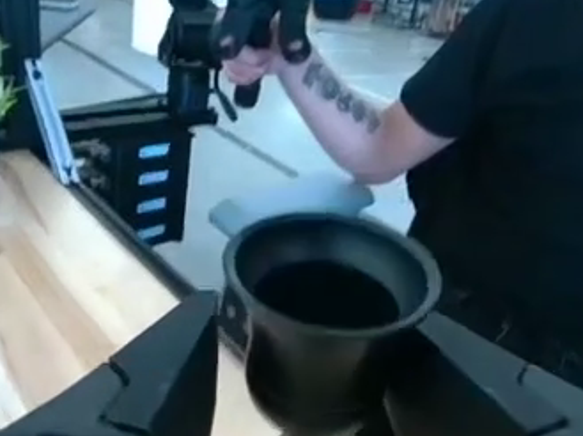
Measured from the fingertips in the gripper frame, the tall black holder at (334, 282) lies 6 mm right, 6 mm up and 1 mm forward.
